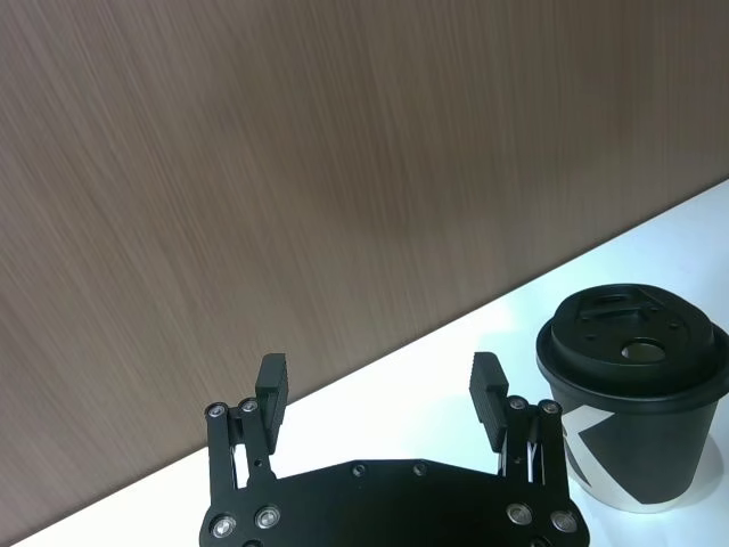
- is the camera less than 23 inches away from pixel (84, 202)
- yep
- Estimate depth: pixel (57, 207).
- 11.7 inches
- How far is pixel (414, 316) beyond pixel (435, 67) as seen from the camera?
- 2.7 inches
- Quick one: depth of pixel (23, 84)?
- 10.7 inches
- Which one's nearer, pixel (154, 383) or pixel (243, 525)?
- pixel (243, 525)
- Give me the direct distance from pixel (23, 84) to pixel (243, 525).
- 11.8 inches
